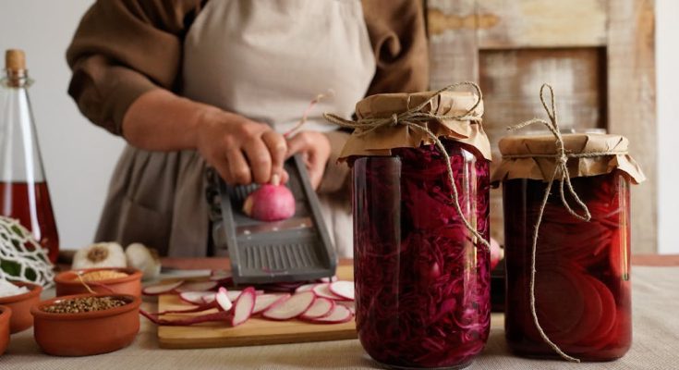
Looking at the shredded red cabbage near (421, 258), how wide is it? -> About 10.6cm
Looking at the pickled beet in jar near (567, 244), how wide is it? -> About 10.0cm
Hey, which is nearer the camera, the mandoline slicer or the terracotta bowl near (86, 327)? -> The terracotta bowl
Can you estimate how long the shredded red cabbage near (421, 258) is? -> About 17.2cm
